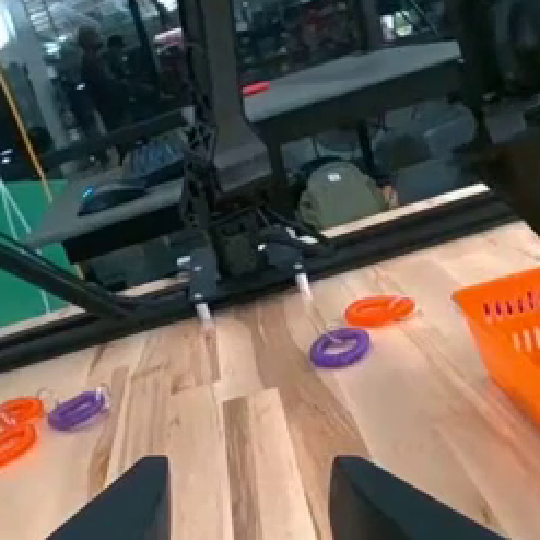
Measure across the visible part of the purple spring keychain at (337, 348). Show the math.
Physical size ≈ 4.5 cm
Edge pixels: (311, 348), (368, 348)
Size in the image = 368 - 311 = 57 px
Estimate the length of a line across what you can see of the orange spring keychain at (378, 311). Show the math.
Physical size ≈ 5.7 cm
Edge pixels: (346, 311), (412, 311)
Size in the image = 412 - 346 = 66 px
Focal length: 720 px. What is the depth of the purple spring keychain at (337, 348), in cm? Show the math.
Depth = focal length × physical size / size in the image = 720 × 4.5 / 57 = 56.8 cm
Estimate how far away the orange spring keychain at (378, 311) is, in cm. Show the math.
Depth = focal length × physical size / size in the image = 720 × 5.7 / 66 = 62.2 cm
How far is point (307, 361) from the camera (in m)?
0.56
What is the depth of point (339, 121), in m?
1.16
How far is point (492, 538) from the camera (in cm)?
7.6
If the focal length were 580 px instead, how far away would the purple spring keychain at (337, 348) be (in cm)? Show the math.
Depth = focal length × physical size / size in the image = 580 × 4.5 / 57 = 45.8 cm
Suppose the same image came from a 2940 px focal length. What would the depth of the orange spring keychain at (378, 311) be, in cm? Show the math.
Depth = focal length × physical size / size in the image = 2940 × 5.7 / 66 = 253.9 cm
